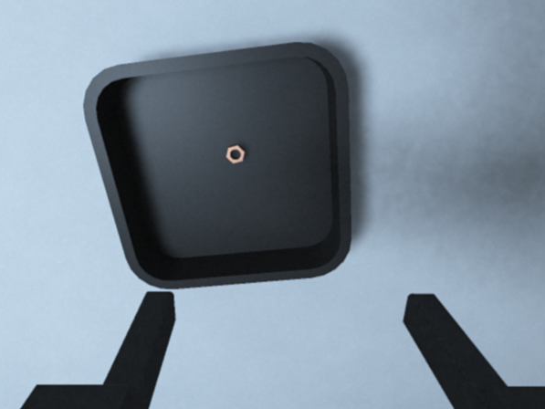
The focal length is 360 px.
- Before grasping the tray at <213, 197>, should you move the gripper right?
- No.
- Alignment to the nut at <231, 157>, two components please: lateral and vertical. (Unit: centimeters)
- I'd say 2.5 centimeters left and 2.1 centimeters up.
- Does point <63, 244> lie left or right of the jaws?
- Left, that's it.
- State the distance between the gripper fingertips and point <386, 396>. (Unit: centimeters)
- roughly 24.2 centimeters
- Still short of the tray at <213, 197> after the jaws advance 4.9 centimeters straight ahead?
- Yes.
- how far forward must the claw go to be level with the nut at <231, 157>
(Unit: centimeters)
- The nut at <231, 157>: 11.7 centimeters.
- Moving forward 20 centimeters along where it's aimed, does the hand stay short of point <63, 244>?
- No.
